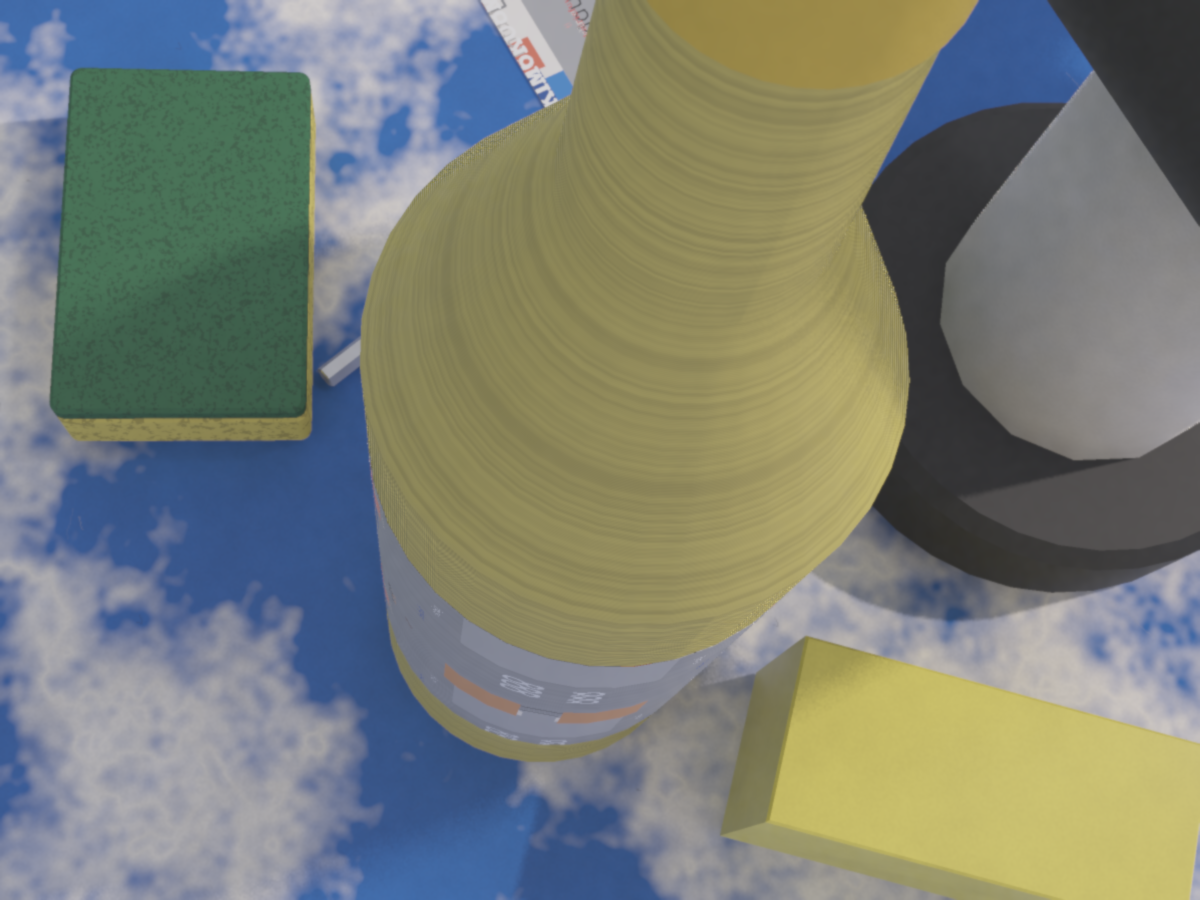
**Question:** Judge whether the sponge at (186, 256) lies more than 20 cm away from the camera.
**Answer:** Yep.

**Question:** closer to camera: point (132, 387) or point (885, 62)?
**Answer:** Point (885, 62).

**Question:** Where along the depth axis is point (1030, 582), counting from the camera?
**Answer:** 39.8 cm.

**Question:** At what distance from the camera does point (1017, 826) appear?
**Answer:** 33.6 cm.

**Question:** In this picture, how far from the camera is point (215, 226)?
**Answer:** 38.7 cm.

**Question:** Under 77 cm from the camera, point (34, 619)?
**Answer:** Yep.

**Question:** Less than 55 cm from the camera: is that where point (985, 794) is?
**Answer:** Yep.

